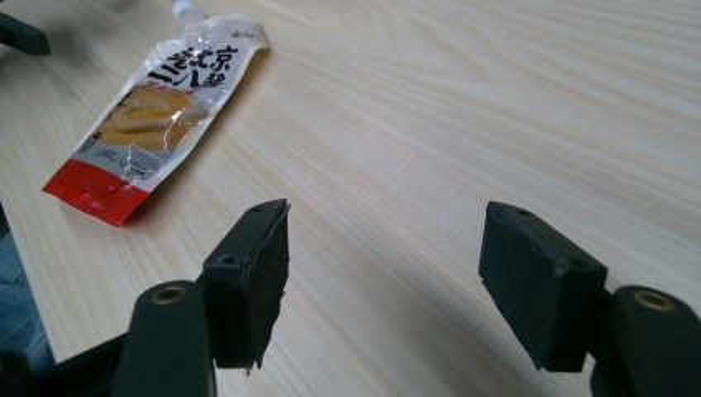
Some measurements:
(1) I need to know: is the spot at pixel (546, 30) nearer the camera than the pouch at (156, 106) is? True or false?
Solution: true
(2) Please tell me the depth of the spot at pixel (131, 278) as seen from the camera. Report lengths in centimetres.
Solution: Approximately 17.9 centimetres.
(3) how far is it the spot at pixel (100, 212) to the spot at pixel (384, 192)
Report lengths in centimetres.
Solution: About 14.3 centimetres.
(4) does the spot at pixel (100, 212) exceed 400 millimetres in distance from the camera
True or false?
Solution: false
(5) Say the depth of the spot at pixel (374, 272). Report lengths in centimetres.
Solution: The spot at pixel (374, 272) sits about 14.5 centimetres away.
